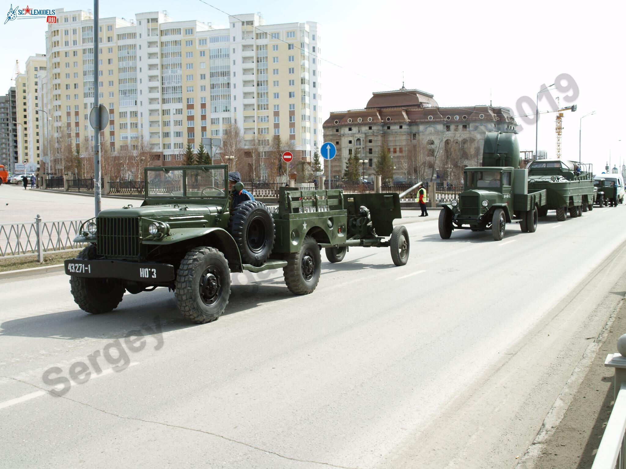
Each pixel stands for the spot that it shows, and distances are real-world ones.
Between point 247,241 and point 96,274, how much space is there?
208 cm

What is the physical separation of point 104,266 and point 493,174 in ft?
52.0

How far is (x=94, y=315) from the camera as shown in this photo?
8.23 m

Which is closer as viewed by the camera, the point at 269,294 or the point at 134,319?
the point at 134,319

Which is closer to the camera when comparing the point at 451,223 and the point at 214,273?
the point at 214,273

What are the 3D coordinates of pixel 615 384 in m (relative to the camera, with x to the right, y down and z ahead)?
(1.87, 0.92, 3.65)

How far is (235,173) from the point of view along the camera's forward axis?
8883 millimetres

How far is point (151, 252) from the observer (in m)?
7.63

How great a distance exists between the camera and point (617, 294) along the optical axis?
31.6 ft

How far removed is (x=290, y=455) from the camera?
396cm

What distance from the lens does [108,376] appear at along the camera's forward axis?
5543 millimetres

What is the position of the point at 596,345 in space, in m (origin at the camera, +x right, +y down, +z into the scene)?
(3.14, 1.23, 6.56)

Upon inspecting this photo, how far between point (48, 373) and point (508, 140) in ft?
68.6

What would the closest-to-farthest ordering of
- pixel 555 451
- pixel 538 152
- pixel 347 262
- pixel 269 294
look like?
pixel 555 451 → pixel 269 294 → pixel 347 262 → pixel 538 152

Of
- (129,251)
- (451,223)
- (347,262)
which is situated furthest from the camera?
(451,223)

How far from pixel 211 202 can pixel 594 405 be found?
5.62 metres

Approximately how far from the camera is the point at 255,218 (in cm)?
869

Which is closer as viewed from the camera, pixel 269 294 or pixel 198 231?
pixel 198 231

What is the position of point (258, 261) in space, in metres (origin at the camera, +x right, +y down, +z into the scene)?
(-0.80, 0.39, 8.66)

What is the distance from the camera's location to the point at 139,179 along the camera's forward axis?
53500mm

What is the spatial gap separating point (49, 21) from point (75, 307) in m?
34.1

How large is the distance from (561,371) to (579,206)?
85.3ft

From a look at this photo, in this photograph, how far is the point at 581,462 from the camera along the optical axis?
3.80 metres
